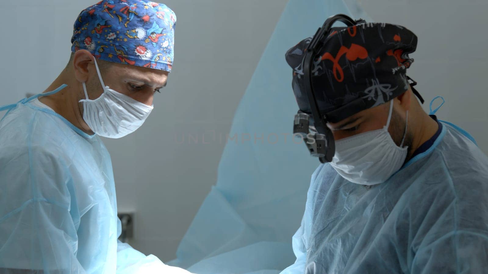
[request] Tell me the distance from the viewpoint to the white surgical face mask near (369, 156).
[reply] The depth of the white surgical face mask near (369, 156) is 108.2 cm.
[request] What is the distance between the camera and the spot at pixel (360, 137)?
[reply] The range from the camera to the spot at pixel (360, 137) is 108.2 cm.
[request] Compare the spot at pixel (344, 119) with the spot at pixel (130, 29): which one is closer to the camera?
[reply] Of the spot at pixel (344, 119) and the spot at pixel (130, 29), the one in front from the camera's view is the spot at pixel (344, 119).
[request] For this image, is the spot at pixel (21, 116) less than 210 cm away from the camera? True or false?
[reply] True
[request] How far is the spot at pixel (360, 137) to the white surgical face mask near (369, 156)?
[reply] A string stretched from the spot at pixel (360, 137) to the white surgical face mask near (369, 156) would measure 3.7 cm.
